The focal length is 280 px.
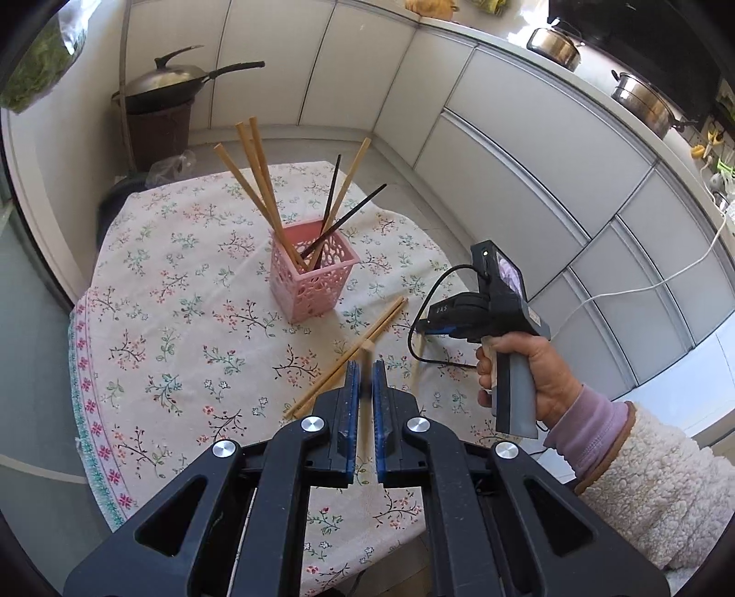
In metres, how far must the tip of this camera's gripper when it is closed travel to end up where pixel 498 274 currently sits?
0.206

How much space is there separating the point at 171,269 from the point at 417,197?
1065 mm

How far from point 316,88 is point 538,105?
0.894 meters

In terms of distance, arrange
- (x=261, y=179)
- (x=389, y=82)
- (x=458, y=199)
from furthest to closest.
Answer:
(x=389, y=82), (x=458, y=199), (x=261, y=179)

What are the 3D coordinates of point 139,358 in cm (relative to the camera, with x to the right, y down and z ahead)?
(-26.7, 6.8, 24.7)

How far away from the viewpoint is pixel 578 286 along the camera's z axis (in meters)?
0.650

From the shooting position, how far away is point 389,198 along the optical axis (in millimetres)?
1097

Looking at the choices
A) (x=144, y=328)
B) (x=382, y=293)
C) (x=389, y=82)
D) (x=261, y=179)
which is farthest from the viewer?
(x=389, y=82)

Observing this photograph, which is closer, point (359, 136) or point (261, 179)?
point (261, 179)

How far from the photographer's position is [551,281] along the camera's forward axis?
72.8 centimetres

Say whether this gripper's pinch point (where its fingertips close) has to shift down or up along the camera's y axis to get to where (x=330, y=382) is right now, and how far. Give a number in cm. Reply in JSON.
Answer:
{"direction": "down", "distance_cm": 6.0}

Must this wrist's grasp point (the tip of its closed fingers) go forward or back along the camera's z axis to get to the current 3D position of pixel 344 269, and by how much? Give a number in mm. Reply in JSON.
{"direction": "forward", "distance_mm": 180}

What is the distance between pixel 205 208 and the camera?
0.398 m

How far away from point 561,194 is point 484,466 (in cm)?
84.6

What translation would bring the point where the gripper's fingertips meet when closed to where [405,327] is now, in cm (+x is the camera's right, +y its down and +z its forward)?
(5.5, 0.4, 27.1)

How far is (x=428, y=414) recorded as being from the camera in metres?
0.331

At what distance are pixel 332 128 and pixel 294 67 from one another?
40.0 cm

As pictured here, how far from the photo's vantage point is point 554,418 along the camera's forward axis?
0.224 meters

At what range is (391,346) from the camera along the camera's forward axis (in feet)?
1.227

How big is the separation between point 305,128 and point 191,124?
538 mm

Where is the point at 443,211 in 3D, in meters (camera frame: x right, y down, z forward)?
(0.314, -0.364, 1.090)

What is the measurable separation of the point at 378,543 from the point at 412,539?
0.041m

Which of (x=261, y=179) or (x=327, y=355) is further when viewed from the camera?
(x=327, y=355)

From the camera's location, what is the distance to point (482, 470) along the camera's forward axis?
6.4cm

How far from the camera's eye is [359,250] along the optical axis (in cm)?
46.3

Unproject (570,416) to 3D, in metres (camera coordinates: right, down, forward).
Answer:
(0.204, 0.117, 0.213)

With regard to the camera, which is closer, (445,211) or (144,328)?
(144,328)
